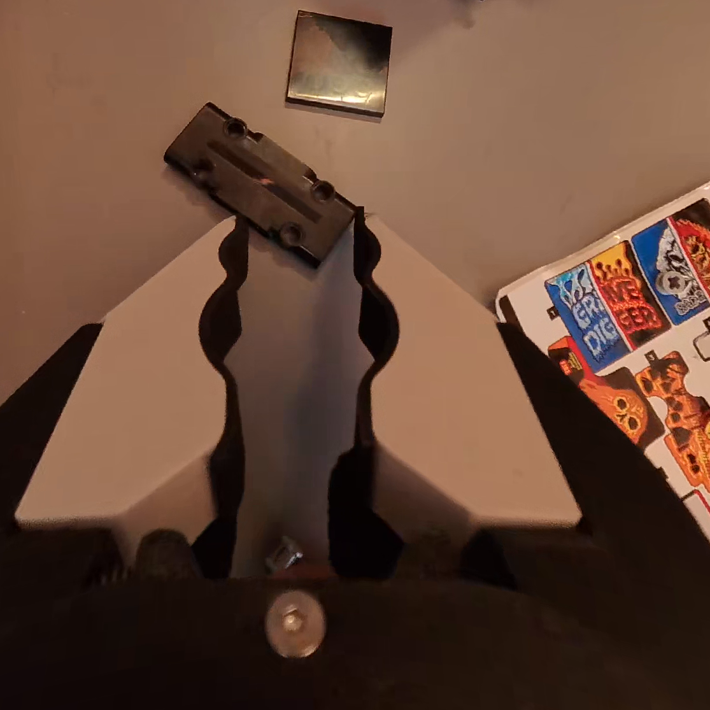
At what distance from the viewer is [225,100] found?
14.7cm

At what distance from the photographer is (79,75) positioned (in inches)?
5.41

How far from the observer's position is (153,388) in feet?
0.258

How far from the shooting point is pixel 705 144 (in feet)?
0.603

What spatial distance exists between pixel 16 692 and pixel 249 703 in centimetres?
2.0

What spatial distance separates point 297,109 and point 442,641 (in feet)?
0.481

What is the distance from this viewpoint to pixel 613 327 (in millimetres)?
173

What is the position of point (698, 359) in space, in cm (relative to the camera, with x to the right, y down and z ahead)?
(10.7, -0.2, 17.9)

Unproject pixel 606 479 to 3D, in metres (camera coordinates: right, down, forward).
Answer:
(0.032, 0.015, 0.075)

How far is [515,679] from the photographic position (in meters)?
0.053

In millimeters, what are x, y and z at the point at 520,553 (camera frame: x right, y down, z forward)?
(18, 21, 67)

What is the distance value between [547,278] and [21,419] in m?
0.149

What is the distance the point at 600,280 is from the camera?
172 mm

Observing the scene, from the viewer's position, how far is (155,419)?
7.4 cm

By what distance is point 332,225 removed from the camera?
0.149 meters
